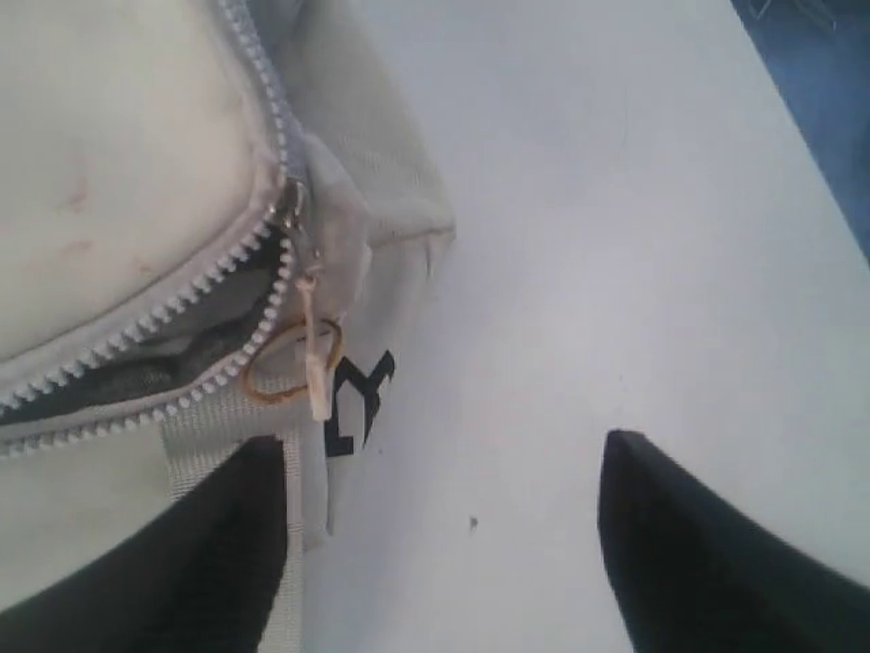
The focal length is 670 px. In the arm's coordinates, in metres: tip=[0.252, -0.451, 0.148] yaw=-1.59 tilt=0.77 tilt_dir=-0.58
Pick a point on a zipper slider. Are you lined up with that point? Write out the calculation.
Zipper slider: pixel (290, 204)
Spot straight below the gripper: (255, 478)
Gap right in the image ≈ -0.022 m (as if seen from straight overhead; perspective puts the point's pixel right of the landing spot)
Gap up in the image ≈ 0.060 m
Image right, in the arm's axes = (cos(yaw), sin(yaw)) = (cos(-1.59), sin(-1.59)) = (-0.019, -1.000)
Image up, in the arm's axes = (-sin(yaw), cos(yaw)) = (1.000, -0.019)
Move = gap right * image right + gap up * image up = -0.022 * (-0.019, -1.000) + 0.060 * (1.000, -0.019) = (0.060, 0.021) m
Goal = tip + move = (0.252, -0.451) + (0.060, 0.021) = (0.312, -0.430) m
Distance to move = sqrt(0.060^2 + 0.021^2) = 0.064 m
Lined up (within 0.02 m)? 0.064 >= 0.02, so no
